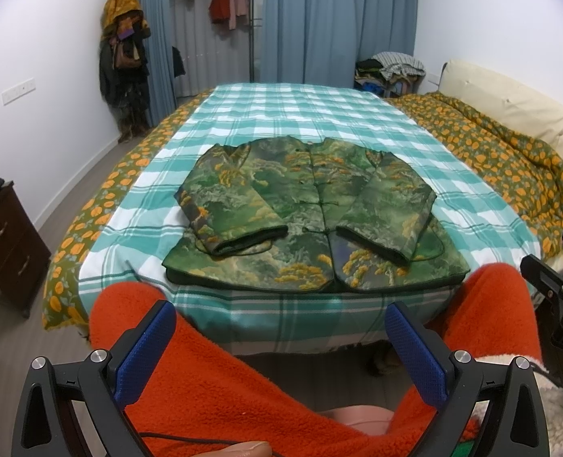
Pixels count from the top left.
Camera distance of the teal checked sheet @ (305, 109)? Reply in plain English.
The camera sees the teal checked sheet @ (305, 109) at a depth of 120 cm.
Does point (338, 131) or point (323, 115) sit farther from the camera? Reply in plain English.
Of point (338, 131) and point (323, 115), the one farther from the camera is point (323, 115).
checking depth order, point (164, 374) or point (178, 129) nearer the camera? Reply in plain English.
Between point (164, 374) and point (178, 129), the one closer to the camera is point (164, 374).
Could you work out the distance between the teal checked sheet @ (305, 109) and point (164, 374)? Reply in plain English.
A straight line from the teal checked sheet @ (305, 109) to point (164, 374) would be 128 cm long.
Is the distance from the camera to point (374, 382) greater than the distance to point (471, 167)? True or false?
False
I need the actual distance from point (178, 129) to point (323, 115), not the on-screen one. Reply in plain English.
The segment joining point (178, 129) and point (323, 115) has a length of 69 cm.
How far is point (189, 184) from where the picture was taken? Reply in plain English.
The photo places point (189, 184) at a depth of 50 cm.
